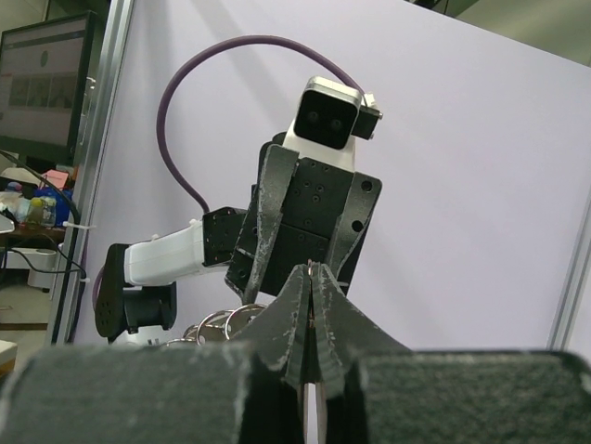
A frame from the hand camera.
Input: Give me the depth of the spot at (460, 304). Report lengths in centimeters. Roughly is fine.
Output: Approx. 82 centimeters
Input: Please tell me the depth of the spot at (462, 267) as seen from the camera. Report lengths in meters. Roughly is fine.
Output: Approx. 0.82 meters
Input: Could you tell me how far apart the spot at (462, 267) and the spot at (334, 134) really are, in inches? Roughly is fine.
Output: Approx. 25 inches
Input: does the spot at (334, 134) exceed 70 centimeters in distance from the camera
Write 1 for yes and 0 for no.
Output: 0
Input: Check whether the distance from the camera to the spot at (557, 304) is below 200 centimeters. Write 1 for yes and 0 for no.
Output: 1
